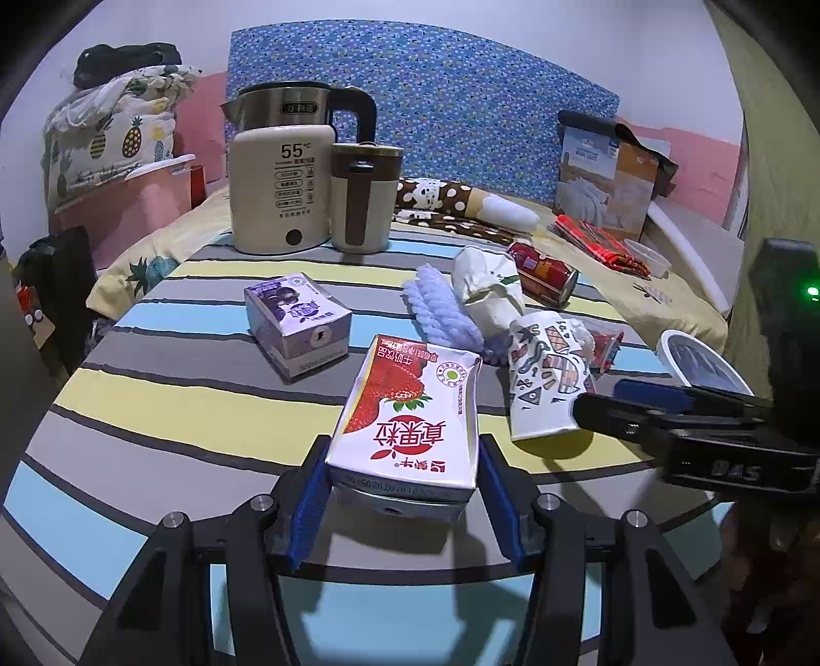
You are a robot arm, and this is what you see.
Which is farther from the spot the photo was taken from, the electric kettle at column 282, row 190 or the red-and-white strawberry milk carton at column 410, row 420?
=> Between the red-and-white strawberry milk carton at column 410, row 420 and the electric kettle at column 282, row 190, the one that lies farther from the camera is the electric kettle.
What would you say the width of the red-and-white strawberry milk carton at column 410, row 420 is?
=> The true width of the red-and-white strawberry milk carton at column 410, row 420 is 5.0 centimeters.
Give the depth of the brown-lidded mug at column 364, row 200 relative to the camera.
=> The distance from the camera to the brown-lidded mug at column 364, row 200 comes out to 29.2 centimeters.
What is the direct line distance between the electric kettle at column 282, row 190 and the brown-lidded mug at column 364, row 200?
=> The vector from the electric kettle at column 282, row 190 to the brown-lidded mug at column 364, row 200 has a length of 10.1 centimeters.
